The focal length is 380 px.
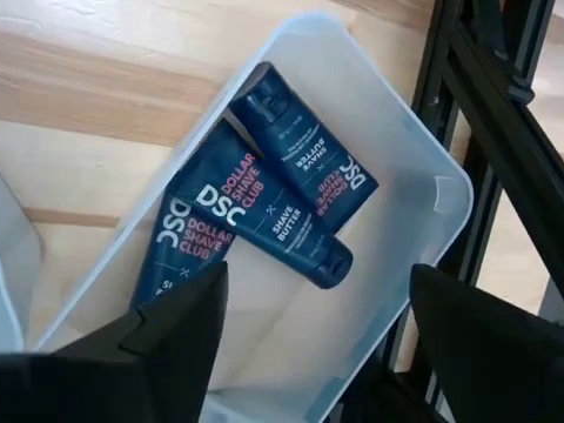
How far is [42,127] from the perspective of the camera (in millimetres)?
170

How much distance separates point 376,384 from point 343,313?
0.06 m

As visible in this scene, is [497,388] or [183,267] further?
[183,267]

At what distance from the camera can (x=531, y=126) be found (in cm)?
17.8

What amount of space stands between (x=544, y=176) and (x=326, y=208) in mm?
104

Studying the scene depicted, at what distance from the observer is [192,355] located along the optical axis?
78 millimetres

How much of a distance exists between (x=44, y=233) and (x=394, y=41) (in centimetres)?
21.4

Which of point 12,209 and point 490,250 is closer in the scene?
point 12,209

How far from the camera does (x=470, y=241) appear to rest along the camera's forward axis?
259 mm

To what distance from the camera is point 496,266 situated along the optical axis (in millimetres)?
305

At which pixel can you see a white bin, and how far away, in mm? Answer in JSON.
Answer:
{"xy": [423, 201], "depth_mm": 208}

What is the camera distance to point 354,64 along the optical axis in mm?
153

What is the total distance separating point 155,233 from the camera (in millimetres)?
186

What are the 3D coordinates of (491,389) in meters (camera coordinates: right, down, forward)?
(0.039, 0.033, 0.070)

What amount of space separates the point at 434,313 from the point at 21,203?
17.8 centimetres

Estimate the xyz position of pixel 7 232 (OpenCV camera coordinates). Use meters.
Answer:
(-0.103, 0.008, 0.143)

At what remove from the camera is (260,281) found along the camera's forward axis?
0.23 m

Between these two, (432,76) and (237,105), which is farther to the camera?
(432,76)
